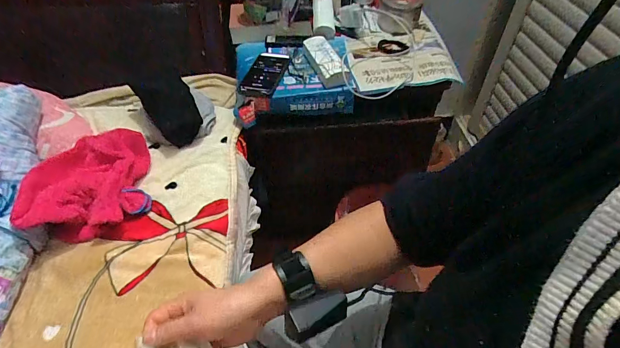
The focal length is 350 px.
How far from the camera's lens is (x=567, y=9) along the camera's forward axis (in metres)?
1.00

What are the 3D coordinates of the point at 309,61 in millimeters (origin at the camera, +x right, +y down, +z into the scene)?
(-1, -258, 811)

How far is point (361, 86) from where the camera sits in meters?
0.76

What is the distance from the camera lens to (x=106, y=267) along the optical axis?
58.0 cm

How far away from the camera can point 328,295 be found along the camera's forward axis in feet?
1.26

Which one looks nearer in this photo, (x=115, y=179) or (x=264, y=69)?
(x=115, y=179)

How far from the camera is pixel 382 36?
2.921 feet

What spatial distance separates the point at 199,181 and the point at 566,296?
0.61m

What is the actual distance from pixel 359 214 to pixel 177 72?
589mm

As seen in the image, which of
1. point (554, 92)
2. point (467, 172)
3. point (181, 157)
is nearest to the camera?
point (554, 92)

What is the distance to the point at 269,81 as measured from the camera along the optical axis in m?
0.77

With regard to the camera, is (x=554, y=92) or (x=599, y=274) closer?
(x=599, y=274)

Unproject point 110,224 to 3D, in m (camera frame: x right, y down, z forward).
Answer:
(-0.342, 0.086, 0.606)

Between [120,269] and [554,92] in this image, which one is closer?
[554,92]

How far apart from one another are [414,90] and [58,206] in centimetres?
70.7

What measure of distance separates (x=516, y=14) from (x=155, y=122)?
38.43 inches

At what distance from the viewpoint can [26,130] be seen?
653 mm

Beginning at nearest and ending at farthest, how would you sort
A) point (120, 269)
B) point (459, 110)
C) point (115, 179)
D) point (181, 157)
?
point (120, 269) → point (115, 179) → point (181, 157) → point (459, 110)

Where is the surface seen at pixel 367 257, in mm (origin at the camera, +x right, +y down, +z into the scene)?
(66, 96, 410)

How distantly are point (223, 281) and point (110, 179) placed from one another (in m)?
0.28

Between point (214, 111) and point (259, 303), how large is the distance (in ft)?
1.68

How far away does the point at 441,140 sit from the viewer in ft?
4.44

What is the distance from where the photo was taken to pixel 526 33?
3.349 feet
